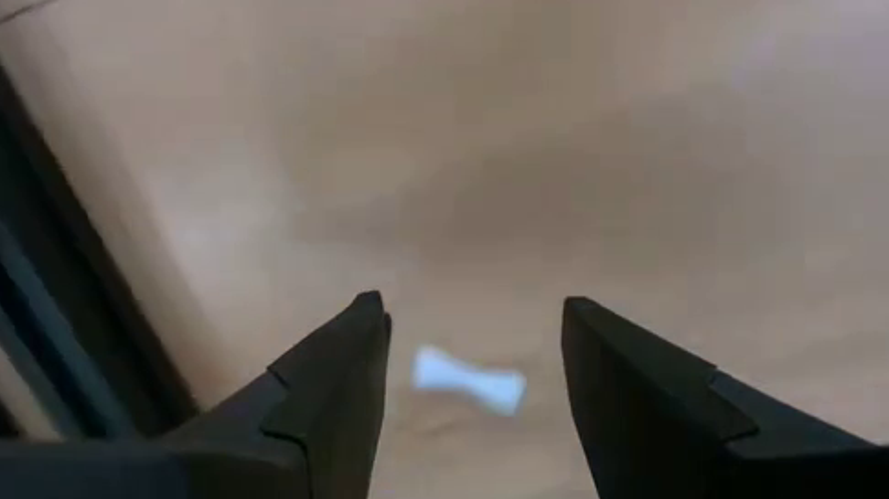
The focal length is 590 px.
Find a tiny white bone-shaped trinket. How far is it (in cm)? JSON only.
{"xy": [471, 379], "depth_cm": 13.3}
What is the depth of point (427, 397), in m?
0.136
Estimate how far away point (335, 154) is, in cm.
11.9
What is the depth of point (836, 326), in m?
0.119
